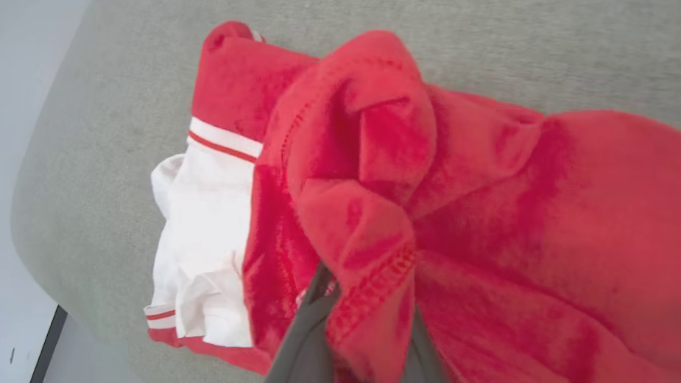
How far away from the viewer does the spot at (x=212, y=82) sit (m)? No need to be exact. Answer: Approximately 0.19 m
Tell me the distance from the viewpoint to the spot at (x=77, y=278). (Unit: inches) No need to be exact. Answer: Approximately 13 in
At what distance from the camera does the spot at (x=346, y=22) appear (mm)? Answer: Approximately 215 mm
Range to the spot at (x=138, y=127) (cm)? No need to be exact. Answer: Approximately 32 cm
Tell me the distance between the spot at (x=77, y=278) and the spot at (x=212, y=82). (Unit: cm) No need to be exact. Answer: Approximately 26 cm
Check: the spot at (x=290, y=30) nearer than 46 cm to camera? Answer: Yes
